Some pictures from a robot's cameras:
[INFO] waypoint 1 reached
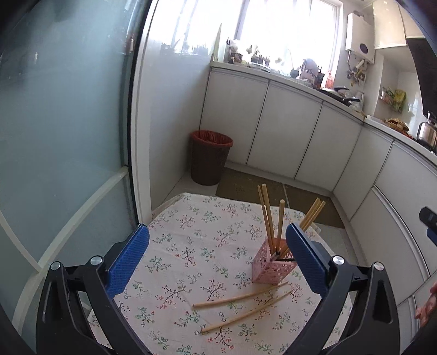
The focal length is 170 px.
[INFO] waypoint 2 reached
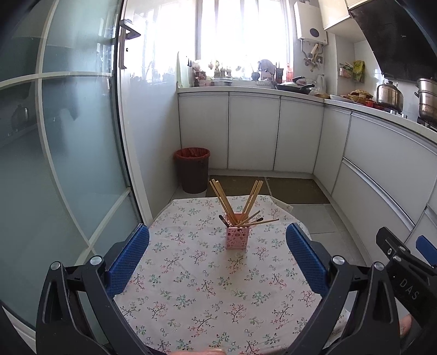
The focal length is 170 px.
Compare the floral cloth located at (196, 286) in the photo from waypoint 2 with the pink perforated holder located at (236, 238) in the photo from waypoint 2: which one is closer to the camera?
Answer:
The floral cloth
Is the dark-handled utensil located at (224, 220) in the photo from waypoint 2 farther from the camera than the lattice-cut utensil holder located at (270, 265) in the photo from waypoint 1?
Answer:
Yes
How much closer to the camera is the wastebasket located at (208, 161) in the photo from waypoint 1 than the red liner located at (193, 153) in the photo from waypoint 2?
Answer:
352mm
